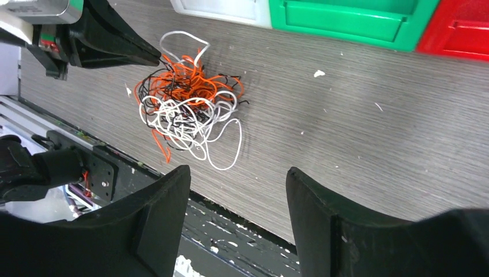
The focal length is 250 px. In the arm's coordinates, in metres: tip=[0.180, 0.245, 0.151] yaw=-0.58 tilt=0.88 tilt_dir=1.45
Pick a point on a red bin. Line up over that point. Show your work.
Red bin: at (455, 36)
Where the gripper would land: (298, 145)
Error right in the picture: about 0.119 m
Error up in the picture: about 0.088 m
Picture right, in the arm's axes = (cos(yaw), sin(yaw)) = (cos(-0.58), sin(-0.58)) = (0.836, -0.548)
Picture up, in the arm's axes = (-sin(yaw), cos(yaw)) = (0.548, 0.836)
Move = error right * picture right + error up * picture up = 0.119 * (0.836, -0.548) + 0.088 * (0.548, 0.836) = (0.148, 0.008) m
Goal = tip + move = (0.180, 0.245) + (0.148, 0.008) = (0.328, 0.253) m
Distance to move = sqrt(0.148^2 + 0.008^2) = 0.148 m
Lined up before moving (within 0.02 m)? 0.148 >= 0.02, so no
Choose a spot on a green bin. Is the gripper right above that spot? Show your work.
Green bin: at (384, 23)
Where the gripper would land: (298, 145)
Error right in the picture: about 0.076 m
Error up in the picture: about 0.103 m
Picture right, in the arm's axes = (cos(yaw), sin(yaw)) = (cos(-0.58), sin(-0.58)) = (0.836, -0.548)
Picture up, in the arm's axes = (-sin(yaw), cos(yaw)) = (0.548, 0.836)
Move = error right * picture right + error up * picture up = 0.076 * (0.836, -0.548) + 0.103 * (0.548, 0.836) = (0.120, 0.044) m
Goal = tip + move = (0.180, 0.245) + (0.120, 0.044) = (0.300, 0.289) m
Distance to move = sqrt(0.120^2 + 0.044^2) = 0.128 m
Lined up (within 0.02 m)? 0.128 >= 0.02, so no
